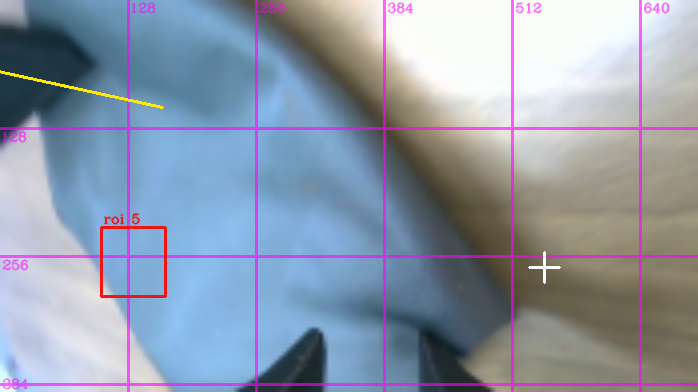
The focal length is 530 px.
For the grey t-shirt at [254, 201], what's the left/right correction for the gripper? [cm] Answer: Looks like 4.3 centimeters left.
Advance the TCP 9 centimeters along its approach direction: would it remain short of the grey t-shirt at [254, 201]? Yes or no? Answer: no
